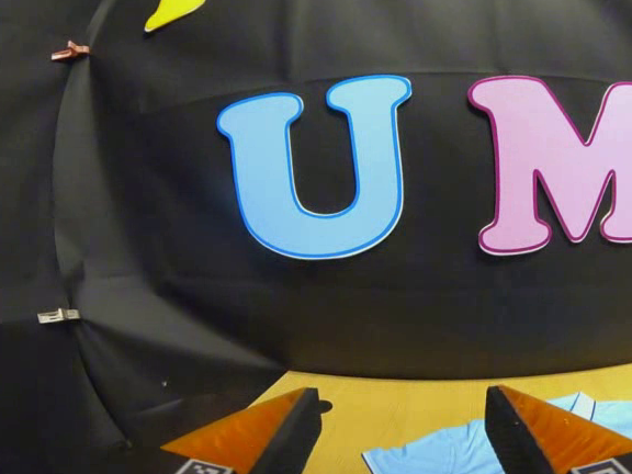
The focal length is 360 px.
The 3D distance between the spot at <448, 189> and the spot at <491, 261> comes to 146mm.
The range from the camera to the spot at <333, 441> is 480mm.
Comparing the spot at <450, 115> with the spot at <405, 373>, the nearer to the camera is the spot at <450, 115>.
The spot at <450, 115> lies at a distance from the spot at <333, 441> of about 602mm.
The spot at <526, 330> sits 514mm from the camera.
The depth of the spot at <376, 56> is 488mm.
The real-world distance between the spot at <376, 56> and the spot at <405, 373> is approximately 659mm.
